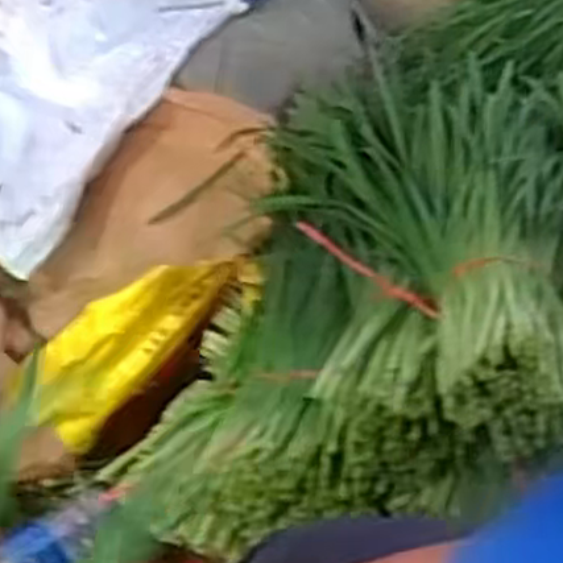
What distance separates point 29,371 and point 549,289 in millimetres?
523

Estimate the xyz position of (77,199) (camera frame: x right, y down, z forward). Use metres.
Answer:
(-0.238, -0.096, 1.159)

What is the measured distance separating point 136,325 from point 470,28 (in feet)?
1.570

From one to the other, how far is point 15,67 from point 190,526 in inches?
27.64

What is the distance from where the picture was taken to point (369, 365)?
647 millimetres

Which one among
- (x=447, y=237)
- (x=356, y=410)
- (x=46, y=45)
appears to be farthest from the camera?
(x=46, y=45)

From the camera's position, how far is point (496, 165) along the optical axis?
75.0 cm

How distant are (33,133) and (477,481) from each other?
72.5 cm

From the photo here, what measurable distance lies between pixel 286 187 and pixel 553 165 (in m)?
0.236

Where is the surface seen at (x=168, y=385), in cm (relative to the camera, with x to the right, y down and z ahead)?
(-11.5, 10.4, 102.1)

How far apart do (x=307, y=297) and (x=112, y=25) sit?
68.1 cm

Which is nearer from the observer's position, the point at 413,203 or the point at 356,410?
the point at 356,410

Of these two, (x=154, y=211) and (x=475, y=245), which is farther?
(x=154, y=211)

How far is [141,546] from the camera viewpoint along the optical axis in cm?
91.2

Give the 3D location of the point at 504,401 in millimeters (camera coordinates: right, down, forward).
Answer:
(131, 70, 600)

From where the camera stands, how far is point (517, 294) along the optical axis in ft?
2.077

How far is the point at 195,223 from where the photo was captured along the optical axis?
1.162 m

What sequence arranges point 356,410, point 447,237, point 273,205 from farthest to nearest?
1. point 273,205
2. point 447,237
3. point 356,410

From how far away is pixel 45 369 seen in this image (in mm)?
956

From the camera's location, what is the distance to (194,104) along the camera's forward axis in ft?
3.823

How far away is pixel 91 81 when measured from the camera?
1261 millimetres

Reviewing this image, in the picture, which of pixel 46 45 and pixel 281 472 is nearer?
pixel 281 472

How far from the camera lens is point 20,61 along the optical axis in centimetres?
127.2
